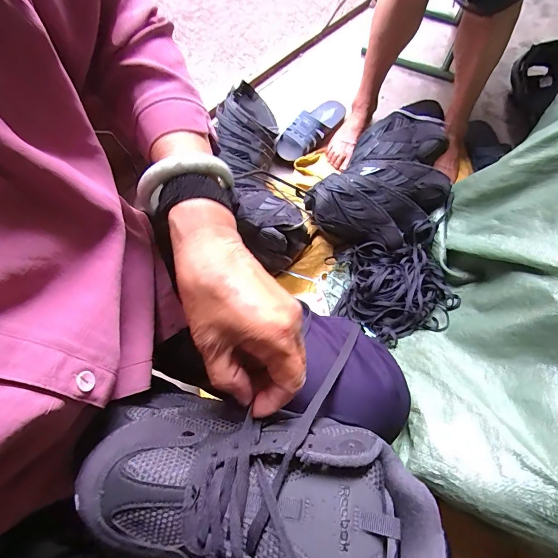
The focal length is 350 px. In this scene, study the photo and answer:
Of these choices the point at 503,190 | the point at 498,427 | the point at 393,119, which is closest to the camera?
the point at 498,427

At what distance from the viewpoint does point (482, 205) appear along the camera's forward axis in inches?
27.53

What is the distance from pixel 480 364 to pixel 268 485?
20.31 inches

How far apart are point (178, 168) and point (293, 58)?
3.161 feet

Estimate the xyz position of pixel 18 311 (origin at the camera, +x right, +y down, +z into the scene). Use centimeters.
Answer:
(-15.9, 2.0, 21.2)

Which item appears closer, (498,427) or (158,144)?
(158,144)

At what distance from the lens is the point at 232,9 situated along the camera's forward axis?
1.157m

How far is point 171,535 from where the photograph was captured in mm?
226

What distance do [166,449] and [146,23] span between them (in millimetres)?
323

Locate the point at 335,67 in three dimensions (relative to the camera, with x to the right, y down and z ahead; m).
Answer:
(0.204, -0.767, 1.267)

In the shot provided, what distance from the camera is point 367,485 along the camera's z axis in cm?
22.9

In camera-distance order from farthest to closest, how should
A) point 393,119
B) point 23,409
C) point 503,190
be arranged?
point 393,119
point 503,190
point 23,409

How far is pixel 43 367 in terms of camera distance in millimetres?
207

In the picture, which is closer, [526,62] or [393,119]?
[393,119]

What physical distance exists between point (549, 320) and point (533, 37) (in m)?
1.208

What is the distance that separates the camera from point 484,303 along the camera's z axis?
631mm

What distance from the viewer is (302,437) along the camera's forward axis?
0.242m

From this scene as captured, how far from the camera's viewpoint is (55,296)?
229mm

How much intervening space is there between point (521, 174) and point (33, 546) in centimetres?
106.3

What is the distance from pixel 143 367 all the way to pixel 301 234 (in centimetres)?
52.9

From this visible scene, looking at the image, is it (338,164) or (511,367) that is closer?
(511,367)

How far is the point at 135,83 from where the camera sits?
266mm

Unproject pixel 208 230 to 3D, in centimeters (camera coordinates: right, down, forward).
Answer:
(-4.9, -3.4, 24.3)
